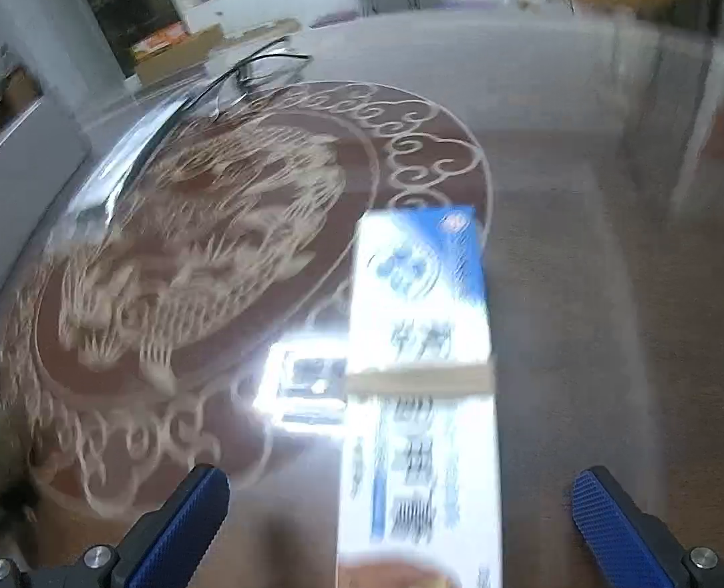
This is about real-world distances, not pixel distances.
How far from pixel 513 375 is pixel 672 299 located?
72mm

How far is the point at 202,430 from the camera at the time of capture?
136mm

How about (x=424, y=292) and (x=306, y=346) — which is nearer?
(x=424, y=292)

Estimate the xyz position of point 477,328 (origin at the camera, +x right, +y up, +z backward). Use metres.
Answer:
(0.031, -0.009, -0.106)

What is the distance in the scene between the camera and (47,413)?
0.163 m

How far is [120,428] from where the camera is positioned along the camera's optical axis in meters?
0.146

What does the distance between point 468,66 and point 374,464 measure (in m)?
0.282

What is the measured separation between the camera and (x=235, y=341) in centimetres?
15.6

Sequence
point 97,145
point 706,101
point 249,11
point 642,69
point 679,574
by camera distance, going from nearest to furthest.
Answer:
point 679,574 → point 706,101 → point 642,69 → point 97,145 → point 249,11

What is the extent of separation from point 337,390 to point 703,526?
0.419 feet

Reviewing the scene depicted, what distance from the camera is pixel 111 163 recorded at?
0.958ft

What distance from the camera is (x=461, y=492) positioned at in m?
0.083

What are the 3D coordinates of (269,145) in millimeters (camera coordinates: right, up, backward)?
(-59, 95, -246)

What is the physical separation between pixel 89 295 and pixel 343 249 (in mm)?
160

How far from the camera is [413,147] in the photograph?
0.678 feet

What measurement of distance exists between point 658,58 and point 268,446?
41.5 cm

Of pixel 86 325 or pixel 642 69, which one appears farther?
pixel 642 69

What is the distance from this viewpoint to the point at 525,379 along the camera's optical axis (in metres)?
0.120

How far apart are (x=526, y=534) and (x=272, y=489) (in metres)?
0.078

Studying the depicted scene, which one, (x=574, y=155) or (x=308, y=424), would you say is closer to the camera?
(x=308, y=424)

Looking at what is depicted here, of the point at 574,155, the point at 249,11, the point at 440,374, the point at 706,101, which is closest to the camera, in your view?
the point at 440,374

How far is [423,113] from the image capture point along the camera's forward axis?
0.749 feet

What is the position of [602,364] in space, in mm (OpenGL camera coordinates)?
(77, -21, -116)
